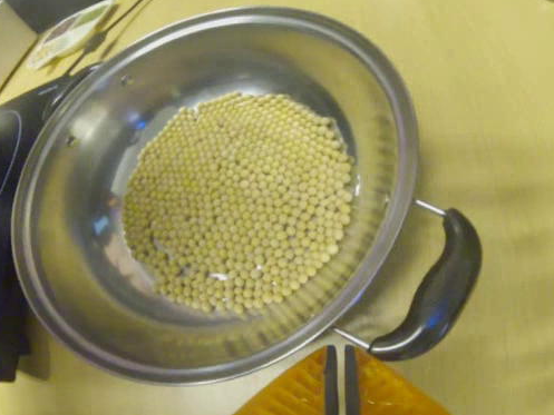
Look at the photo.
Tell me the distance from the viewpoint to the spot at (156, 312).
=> 8.8 inches
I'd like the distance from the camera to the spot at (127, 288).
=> 9.3 inches
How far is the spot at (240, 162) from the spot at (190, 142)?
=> 2.0 inches
